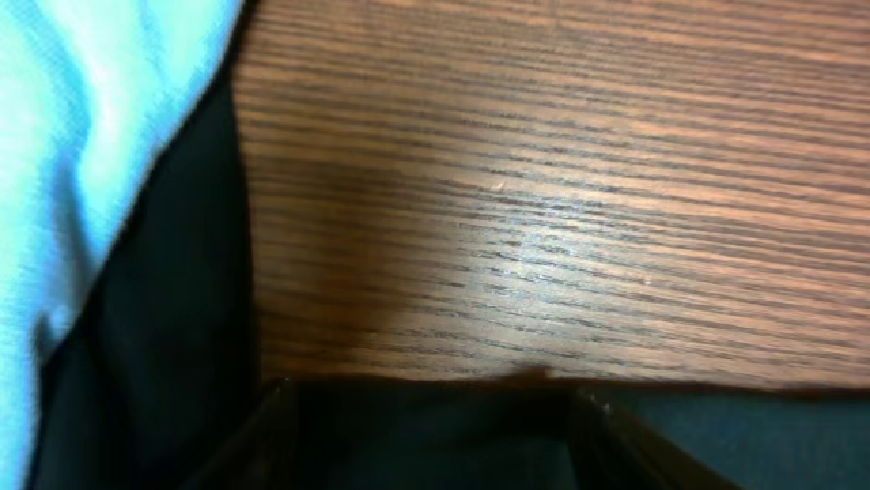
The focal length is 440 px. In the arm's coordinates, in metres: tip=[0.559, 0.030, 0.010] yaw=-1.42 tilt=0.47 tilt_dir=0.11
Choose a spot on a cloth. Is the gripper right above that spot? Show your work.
Cloth: pixel (110, 61)
Where the gripper would land: (431, 383)
Error right in the picture ≈ -0.064 m
Error up in the picture ≈ 0.069 m
Picture right, in the arm's axes = (cos(yaw), sin(yaw)) = (cos(-1.42), sin(-1.42)) = (0.150, -0.989)
Picture up, in the arm's axes = (-sin(yaw), cos(yaw)) = (0.989, 0.150)
Move = error right × picture right + error up × picture up = -0.064 × (0.150, -0.989) + 0.069 × (0.989, 0.150) = (0.059, 0.074) m
New position = tip + move = (0.559, 0.030) + (0.059, 0.074) = (0.618, 0.104) m
Length of the move = √(0.059² + 0.074²) = 0.095 m
Lined up (within 0.02 m)? 0.095 ≥ 0.02, so no
